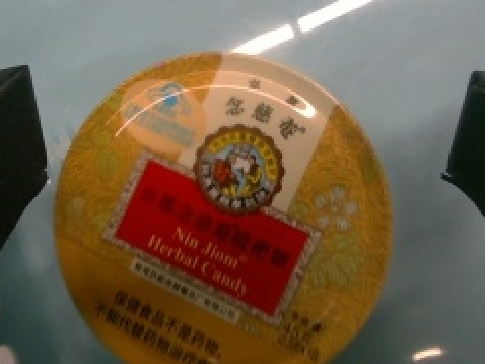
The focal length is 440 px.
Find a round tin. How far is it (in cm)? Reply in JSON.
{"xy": [224, 202], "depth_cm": 9.0}
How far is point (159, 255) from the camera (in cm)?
9.1
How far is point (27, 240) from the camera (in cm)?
11.9
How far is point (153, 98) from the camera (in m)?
0.093
